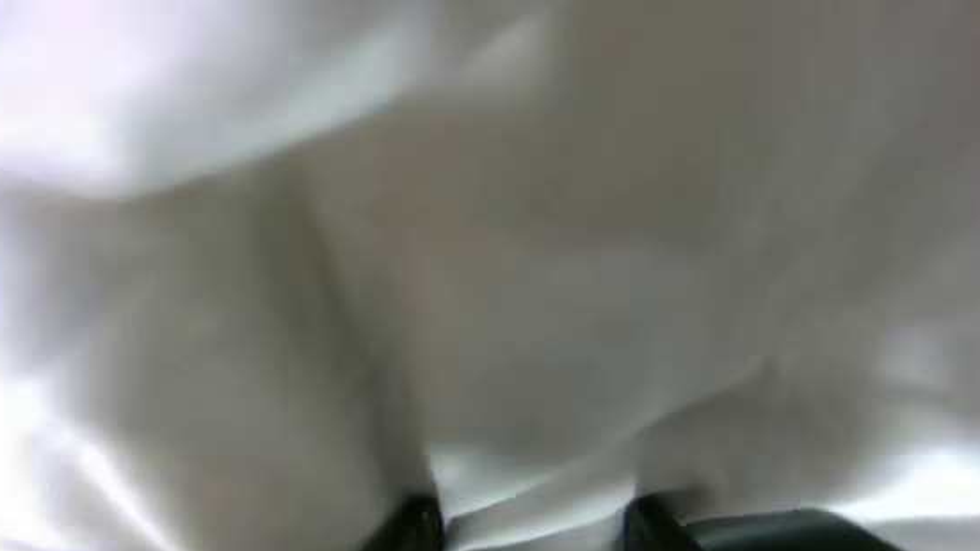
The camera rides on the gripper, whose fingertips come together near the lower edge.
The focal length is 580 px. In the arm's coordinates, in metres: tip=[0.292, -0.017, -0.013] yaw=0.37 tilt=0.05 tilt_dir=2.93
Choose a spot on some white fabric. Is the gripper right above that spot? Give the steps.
White fabric: pixel (548, 258)
Spot straight below the gripper: (514, 519)
Offset right in the picture ≈ 0.004 m
Offset up in the picture ≈ 0.047 m
Picture right, in the arm's axes = (cos(yaw), sin(yaw)) = (cos(0.37), sin(0.37)) = (0.932, 0.362)
Picture up, in the arm's axes = (-sin(yaw), cos(yaw)) = (-0.362, 0.932)
Move = offset right · picture right + offset up · picture up = 0.004 · (0.932, 0.362) + 0.047 · (-0.362, 0.932) = (-0.013, 0.045) m
Target = tip + move = (0.292, -0.017) + (-0.013, 0.045) = (0.279, 0.028) m
Distance to move = √((-0.013)² + 0.045²) = 0.047 m
Lined up (within 0.02 m)? 0.047 ≥ 0.02, so no
